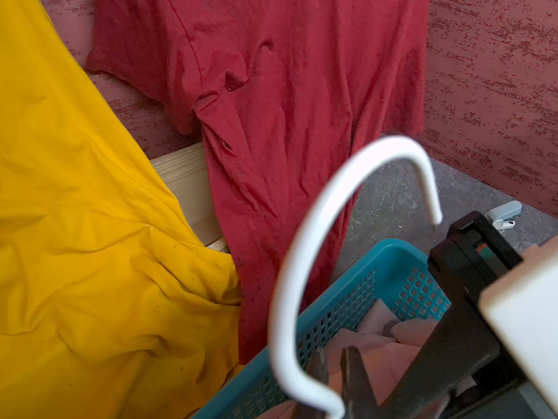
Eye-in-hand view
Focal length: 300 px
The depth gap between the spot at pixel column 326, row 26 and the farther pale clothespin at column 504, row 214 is 3.5 inches.
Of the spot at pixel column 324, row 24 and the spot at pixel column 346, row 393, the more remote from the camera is the spot at pixel column 324, row 24.
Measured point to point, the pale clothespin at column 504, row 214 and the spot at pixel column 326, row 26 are 18.0 inches apart.
